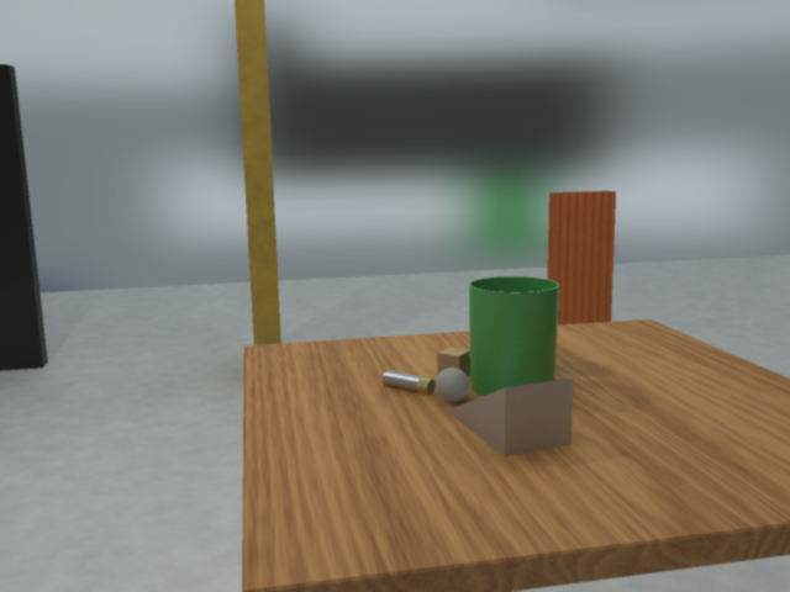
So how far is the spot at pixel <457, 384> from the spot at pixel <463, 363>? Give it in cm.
11.5 cm.
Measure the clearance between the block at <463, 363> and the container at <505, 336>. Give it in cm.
1.9 cm.
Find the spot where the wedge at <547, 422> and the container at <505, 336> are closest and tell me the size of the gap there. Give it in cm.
0.6 cm.
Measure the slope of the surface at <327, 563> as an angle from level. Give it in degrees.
0 degrees.
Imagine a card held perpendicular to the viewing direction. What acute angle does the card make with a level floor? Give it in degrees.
79 degrees.
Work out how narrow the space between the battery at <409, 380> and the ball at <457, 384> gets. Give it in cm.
1.4 cm.
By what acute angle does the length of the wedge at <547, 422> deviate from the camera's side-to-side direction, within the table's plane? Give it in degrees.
70 degrees.
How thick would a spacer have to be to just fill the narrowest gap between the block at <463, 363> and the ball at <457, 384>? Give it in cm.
6.4 cm.
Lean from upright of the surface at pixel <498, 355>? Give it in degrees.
1 degree.
